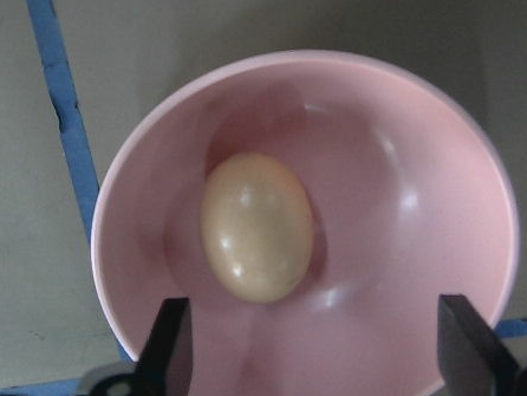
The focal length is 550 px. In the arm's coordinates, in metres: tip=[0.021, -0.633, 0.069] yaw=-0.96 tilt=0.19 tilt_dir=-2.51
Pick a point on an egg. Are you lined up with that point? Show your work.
Egg: pixel (257, 218)
Where the gripper would land: (302, 248)
Error right in the picture ~ -0.017 m
Error up in the picture ~ 0.013 m
Picture right, in the arm's axes = (cos(yaw), sin(yaw)) = (cos(-0.96), sin(-0.96)) = (0.574, -0.819)
Picture up, in the arm's axes = (-sin(yaw), cos(yaw)) = (0.819, 0.574)
Move = error right * picture right + error up * picture up = -0.017 * (0.574, -0.819) + 0.013 * (0.819, 0.574) = (0.001, 0.021) m
Target = tip + move = (0.021, -0.633) + (0.001, 0.021) = (0.022, -0.612) m
Length of the move = sqrt(0.001**2 + 0.021**2) = 0.021 m
Lined up (within 0.02 m)? 0.021 >= 0.02, so no
